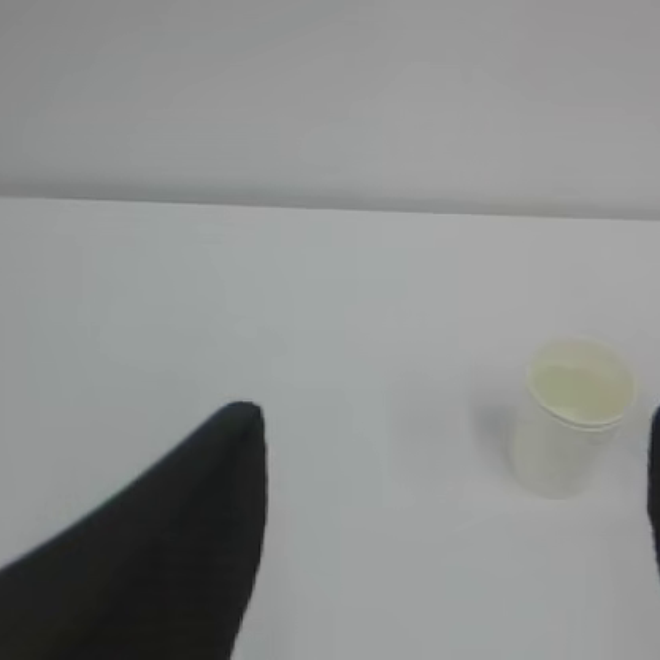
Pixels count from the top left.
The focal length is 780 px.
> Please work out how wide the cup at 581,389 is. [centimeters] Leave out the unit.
5.4
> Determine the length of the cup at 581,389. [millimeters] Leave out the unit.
100
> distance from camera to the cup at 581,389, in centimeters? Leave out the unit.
47.8
